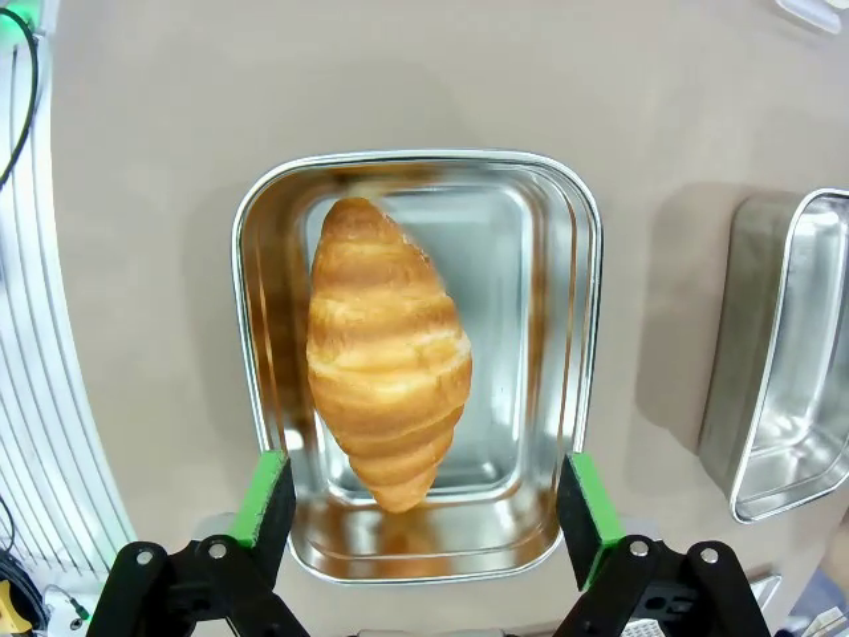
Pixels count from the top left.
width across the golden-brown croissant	7 cm
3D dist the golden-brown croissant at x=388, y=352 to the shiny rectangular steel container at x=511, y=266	7 cm
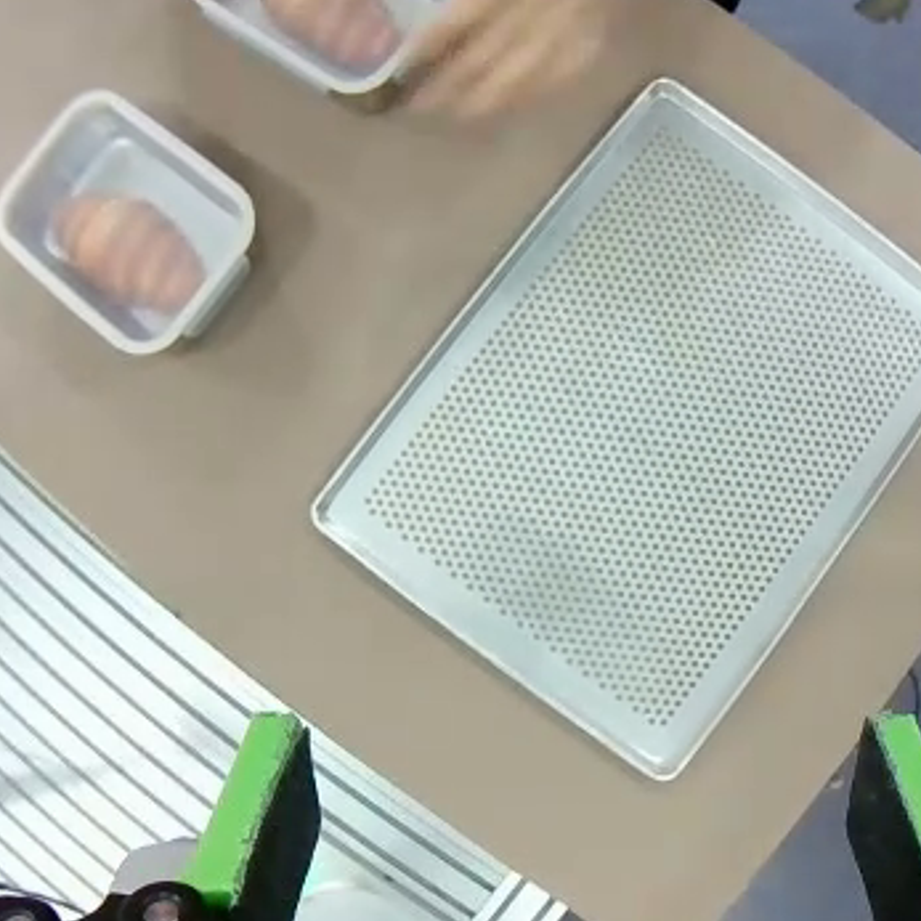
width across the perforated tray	31 cm
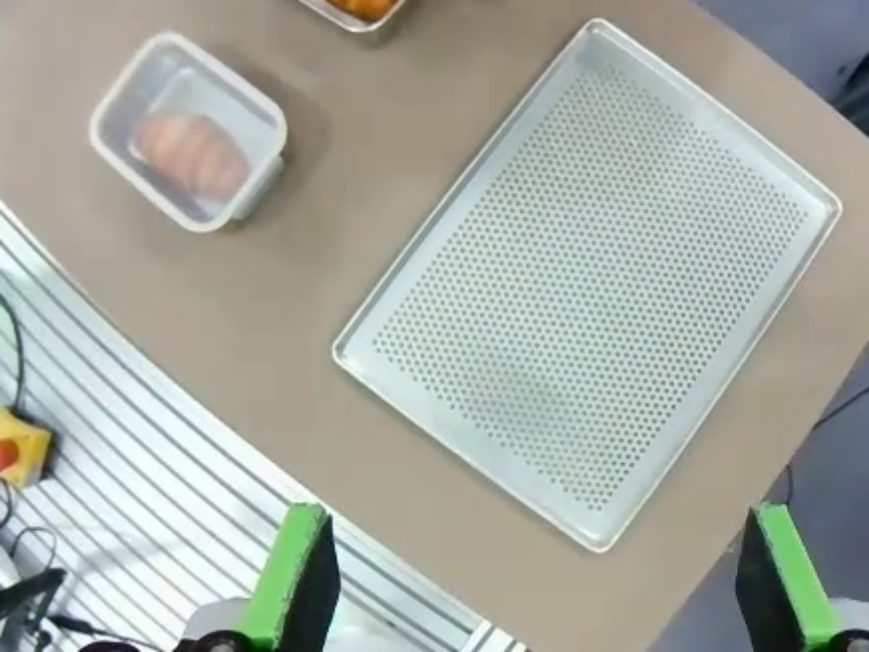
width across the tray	31 cm
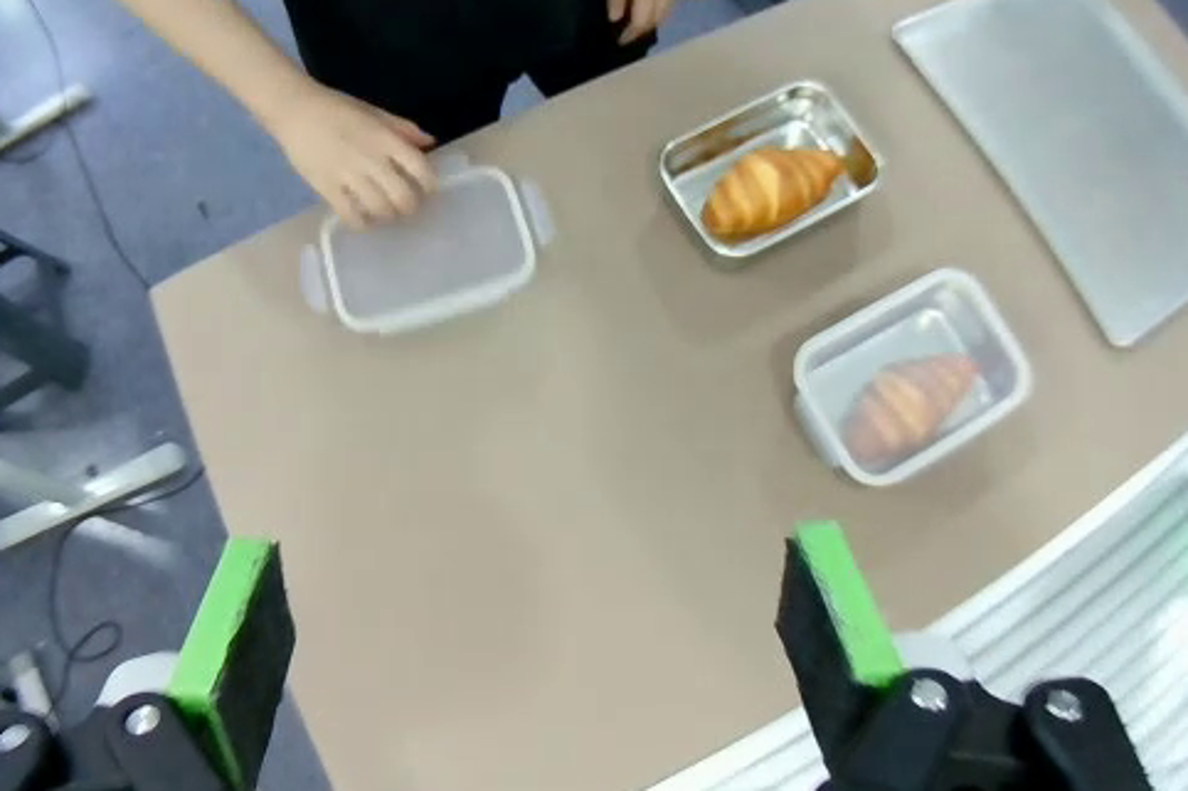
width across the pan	13 cm
